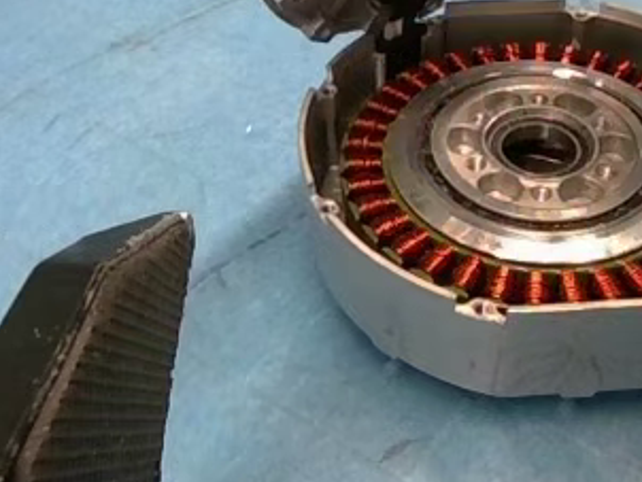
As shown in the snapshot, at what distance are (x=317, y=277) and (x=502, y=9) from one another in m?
0.064

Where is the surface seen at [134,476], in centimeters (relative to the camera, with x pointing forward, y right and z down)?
(8.6, -1.8, 2.3)

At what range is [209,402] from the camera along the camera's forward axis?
143mm

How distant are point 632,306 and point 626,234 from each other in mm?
18

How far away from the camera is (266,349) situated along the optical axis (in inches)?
5.88

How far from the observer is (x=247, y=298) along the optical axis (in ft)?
0.515

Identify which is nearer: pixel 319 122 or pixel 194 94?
pixel 319 122

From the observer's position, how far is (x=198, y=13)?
22.3 cm

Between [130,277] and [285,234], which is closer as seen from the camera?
[130,277]

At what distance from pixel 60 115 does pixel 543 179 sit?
0.114 metres

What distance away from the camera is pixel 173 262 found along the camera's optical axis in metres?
0.101

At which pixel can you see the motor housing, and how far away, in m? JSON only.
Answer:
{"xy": [541, 198], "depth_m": 0.131}

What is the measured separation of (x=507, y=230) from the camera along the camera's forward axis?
128 mm

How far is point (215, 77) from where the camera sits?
0.203 metres

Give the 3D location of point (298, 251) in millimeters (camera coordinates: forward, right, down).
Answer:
(164, -4, 2)

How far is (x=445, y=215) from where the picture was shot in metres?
0.130

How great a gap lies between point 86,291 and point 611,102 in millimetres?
102
